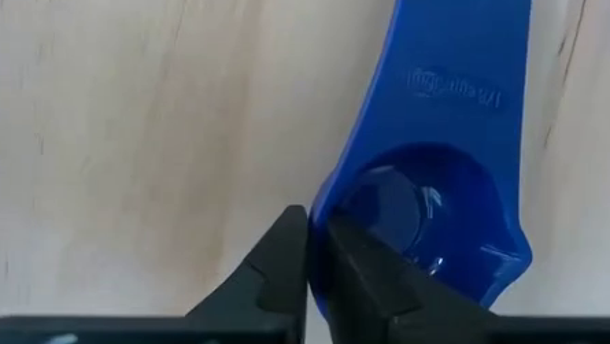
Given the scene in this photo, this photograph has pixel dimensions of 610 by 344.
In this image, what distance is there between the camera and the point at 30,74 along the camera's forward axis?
10.2cm

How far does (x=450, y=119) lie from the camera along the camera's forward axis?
0.11 m

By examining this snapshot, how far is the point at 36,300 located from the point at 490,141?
0.12 m

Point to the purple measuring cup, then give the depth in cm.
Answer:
[437, 162], 11.5 cm

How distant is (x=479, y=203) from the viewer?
0.12m

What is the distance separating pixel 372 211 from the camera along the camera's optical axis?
11.7 centimetres

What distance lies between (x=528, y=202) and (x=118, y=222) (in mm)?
128

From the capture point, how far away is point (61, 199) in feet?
0.36

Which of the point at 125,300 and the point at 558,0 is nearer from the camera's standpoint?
the point at 125,300

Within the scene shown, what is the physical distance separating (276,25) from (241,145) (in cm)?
3.4

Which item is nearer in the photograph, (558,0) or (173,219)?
(173,219)

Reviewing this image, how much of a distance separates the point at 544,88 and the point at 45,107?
14.7 cm

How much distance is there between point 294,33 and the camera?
4.69 inches

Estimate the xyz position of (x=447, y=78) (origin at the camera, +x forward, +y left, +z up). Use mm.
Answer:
(108, -34, 22)

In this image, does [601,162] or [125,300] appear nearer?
[125,300]

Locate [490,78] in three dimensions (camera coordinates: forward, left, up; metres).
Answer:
(0.111, -0.045, 0.023)

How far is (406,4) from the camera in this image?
0.337 ft

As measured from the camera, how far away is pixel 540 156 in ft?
0.49
